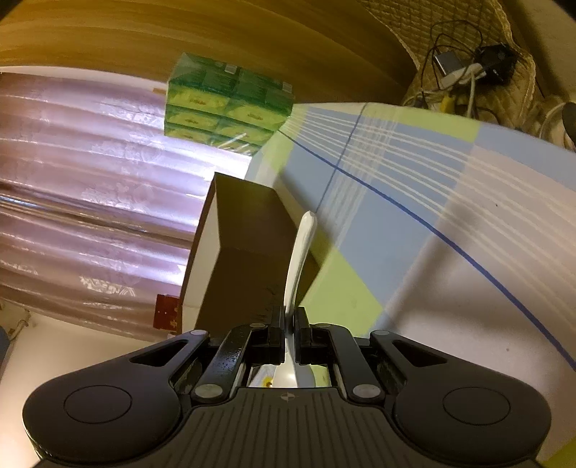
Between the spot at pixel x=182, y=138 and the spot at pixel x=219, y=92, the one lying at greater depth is the spot at pixel x=182, y=138.
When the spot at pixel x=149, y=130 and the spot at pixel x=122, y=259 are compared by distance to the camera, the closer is the spot at pixel x=149, y=130.
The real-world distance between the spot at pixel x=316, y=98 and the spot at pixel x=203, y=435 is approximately 83.4 centimetres.
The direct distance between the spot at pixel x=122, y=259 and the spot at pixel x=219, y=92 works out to 155.0 centimetres.
